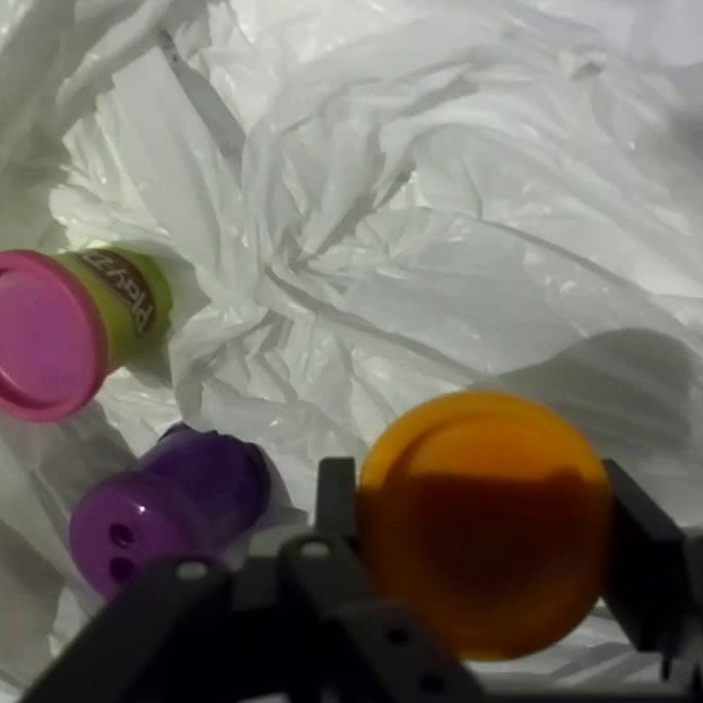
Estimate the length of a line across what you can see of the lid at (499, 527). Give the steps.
Real size ~ 5.0 cm
Edges: (387, 430), (592, 607)
Apparent size = sqrt((592 - 387)**2 + (607 - 430)**2) = 271 px
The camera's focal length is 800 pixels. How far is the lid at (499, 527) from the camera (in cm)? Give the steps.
Depth = focal length * real size / apparent size = 800 * 5.0 / 271 = 14.8 cm
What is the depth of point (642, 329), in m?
0.216
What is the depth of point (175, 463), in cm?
24.9
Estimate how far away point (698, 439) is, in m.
0.219
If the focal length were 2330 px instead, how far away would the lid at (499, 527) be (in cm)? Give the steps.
Depth = focal length * real size / apparent size = 2330 * 5.0 / 271 = 43.0 cm
